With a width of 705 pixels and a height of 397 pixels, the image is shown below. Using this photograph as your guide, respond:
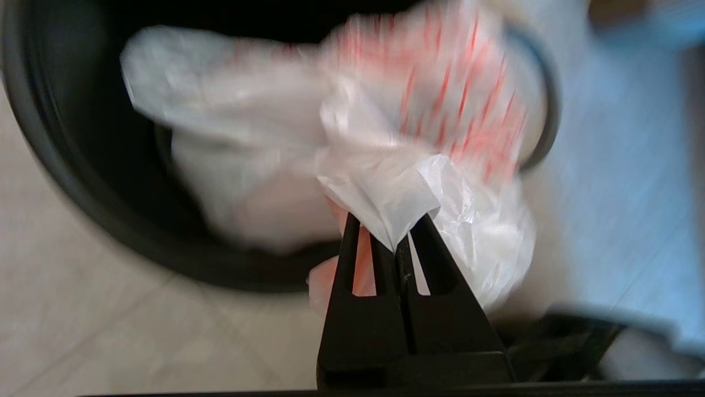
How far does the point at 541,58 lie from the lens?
2.069 ft

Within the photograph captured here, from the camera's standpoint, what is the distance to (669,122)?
81.2 cm

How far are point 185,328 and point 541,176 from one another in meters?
0.618

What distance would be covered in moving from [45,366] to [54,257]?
0.113 meters

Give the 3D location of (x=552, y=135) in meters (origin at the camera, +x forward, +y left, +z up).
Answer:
(0.645, -0.362, 0.122)

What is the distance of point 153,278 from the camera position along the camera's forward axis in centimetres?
40.6

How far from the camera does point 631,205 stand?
30.19 inches

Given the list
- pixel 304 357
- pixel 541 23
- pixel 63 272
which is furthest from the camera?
pixel 541 23

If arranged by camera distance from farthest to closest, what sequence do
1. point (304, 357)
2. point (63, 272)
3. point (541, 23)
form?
point (541, 23) → point (304, 357) → point (63, 272)

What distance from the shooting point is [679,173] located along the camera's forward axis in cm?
83.4

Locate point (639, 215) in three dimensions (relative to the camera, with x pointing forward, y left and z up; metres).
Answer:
(0.779, -0.629, -0.026)

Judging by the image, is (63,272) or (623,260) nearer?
(63,272)

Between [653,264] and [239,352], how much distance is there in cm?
89.6

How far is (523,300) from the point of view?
65.1 centimetres

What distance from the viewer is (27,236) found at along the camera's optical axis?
356 millimetres

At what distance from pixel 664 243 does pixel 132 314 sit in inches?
41.38

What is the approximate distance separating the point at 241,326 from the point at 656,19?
0.823 metres

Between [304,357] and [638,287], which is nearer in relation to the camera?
[304,357]

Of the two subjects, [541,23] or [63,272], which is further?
[541,23]

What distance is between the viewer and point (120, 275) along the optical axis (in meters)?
0.391

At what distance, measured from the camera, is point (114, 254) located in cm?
38.8

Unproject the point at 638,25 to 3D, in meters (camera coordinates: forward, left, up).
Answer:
(0.637, -0.513, 0.317)

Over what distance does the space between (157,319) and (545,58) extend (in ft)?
2.362
